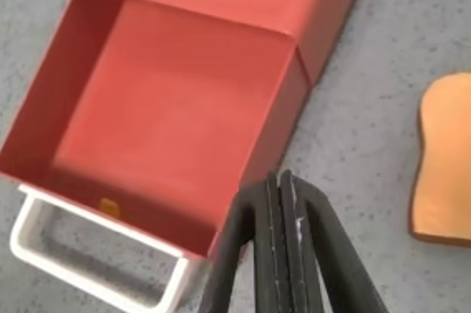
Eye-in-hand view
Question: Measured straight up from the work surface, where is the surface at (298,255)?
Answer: 28.3 cm

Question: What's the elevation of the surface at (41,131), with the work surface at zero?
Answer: 3.5 cm

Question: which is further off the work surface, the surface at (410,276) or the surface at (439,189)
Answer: the surface at (439,189)

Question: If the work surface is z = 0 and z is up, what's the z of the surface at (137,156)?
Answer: 0.0 cm

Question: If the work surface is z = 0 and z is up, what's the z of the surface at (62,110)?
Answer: 2.4 cm

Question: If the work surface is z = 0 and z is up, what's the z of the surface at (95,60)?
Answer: 1.5 cm

